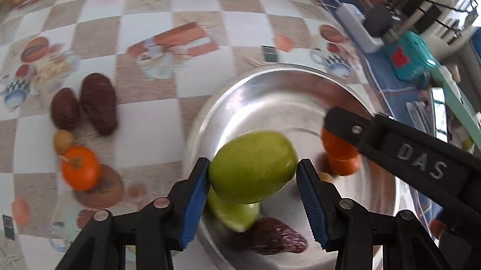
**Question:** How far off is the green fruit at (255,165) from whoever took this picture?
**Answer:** I'd say 0.100 meters.

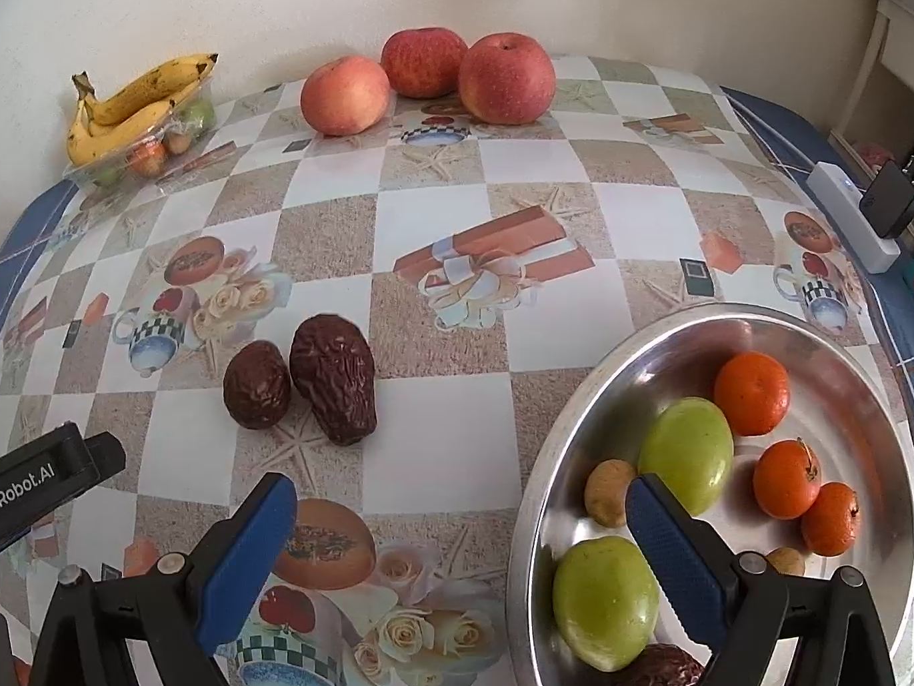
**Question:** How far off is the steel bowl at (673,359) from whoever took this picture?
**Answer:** I'd say 0.161 meters.

